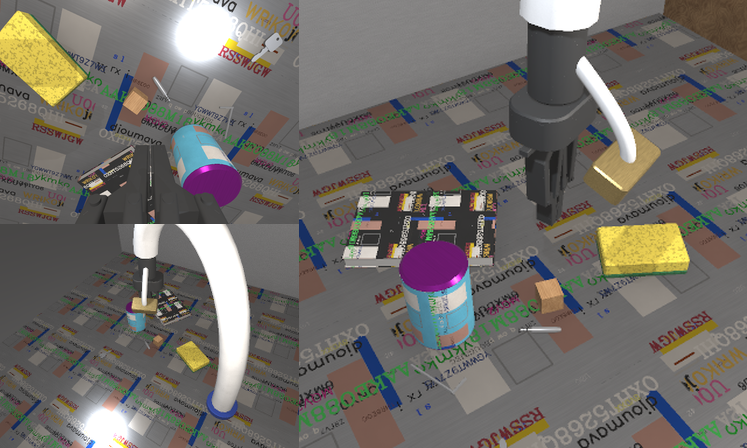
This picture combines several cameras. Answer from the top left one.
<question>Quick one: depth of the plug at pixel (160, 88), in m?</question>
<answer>0.246 m.</answer>
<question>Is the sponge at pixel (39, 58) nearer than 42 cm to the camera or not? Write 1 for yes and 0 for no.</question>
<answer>1</answer>
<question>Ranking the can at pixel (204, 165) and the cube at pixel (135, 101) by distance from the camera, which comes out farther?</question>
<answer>The cube.</answer>
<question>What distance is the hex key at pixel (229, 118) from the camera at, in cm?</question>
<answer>27.3 cm.</answer>
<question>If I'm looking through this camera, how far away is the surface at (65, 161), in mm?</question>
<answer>307 mm.</answer>
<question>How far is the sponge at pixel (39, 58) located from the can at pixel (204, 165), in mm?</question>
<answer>252 mm.</answer>
